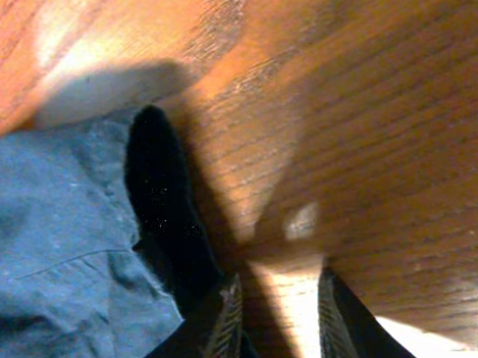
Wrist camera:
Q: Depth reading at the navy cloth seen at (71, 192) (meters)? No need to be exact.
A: 0.12m
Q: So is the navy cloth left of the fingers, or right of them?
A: Left
